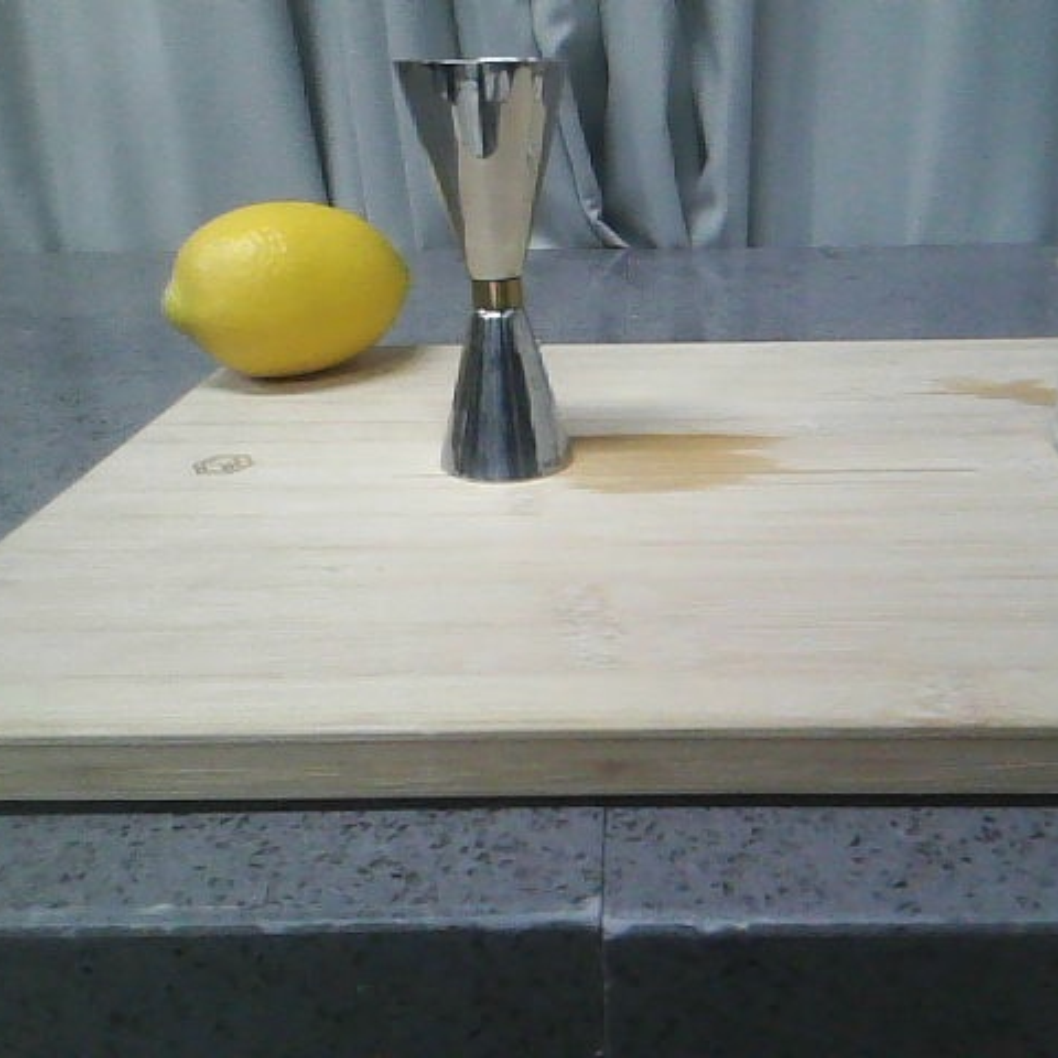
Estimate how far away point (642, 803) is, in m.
0.208
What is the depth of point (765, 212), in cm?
77.8
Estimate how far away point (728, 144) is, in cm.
72.2
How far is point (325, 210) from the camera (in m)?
0.763
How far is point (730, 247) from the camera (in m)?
0.752
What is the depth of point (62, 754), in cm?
20.4
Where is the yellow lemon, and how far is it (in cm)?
(272, 289), 37.7 cm
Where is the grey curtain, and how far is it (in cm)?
(666, 124), 73.9 cm
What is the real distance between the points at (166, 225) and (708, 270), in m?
0.390
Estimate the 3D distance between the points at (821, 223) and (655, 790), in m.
0.656
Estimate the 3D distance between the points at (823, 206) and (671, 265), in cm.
12.4
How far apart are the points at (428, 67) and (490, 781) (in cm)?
62.0
